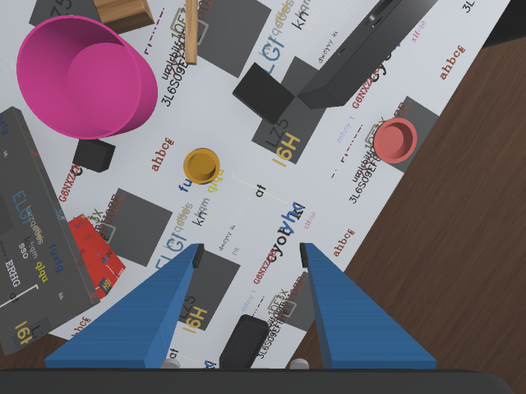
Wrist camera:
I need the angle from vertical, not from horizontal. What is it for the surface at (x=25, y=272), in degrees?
62°.
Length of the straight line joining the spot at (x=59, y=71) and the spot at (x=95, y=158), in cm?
8.6 cm.
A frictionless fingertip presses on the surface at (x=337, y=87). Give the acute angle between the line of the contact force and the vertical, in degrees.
0°.
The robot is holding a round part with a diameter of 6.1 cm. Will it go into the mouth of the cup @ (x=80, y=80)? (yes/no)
Yes.
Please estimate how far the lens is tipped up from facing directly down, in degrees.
15°.
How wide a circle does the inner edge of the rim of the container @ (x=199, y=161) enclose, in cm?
2.8 cm.
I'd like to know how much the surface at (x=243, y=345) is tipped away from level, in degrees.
0°.
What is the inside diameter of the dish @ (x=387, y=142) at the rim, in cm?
4.1 cm.
